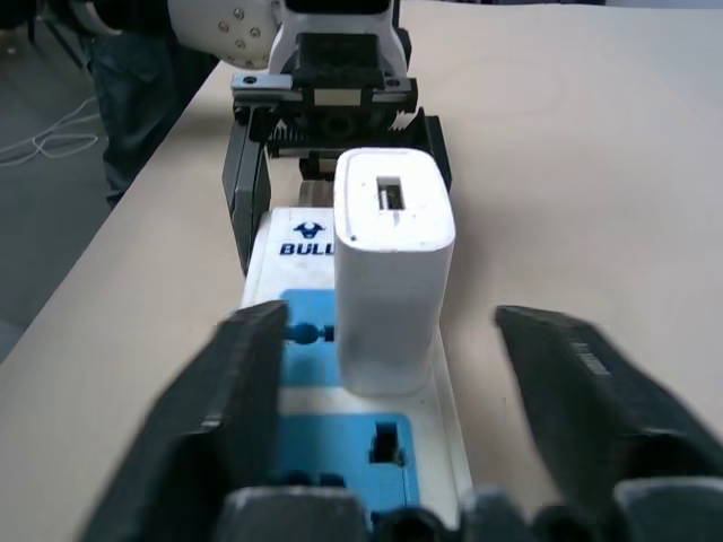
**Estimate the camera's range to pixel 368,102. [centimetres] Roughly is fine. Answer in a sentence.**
From the viewpoint of this photo, pixel 368,102 is 18 centimetres away.

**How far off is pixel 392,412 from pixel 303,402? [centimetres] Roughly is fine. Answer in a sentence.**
Pixel 303,402 and pixel 392,412 sit about 2 centimetres from each other.

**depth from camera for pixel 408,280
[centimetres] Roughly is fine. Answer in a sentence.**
From the viewpoint of this photo, pixel 408,280 is 9 centimetres away.

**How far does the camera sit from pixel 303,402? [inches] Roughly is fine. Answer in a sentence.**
Pixel 303,402 has a depth from the camera of 4 inches.

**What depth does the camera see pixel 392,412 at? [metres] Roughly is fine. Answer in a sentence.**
Pixel 392,412 lies at roughly 0.11 metres from the camera.

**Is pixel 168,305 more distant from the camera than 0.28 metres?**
no

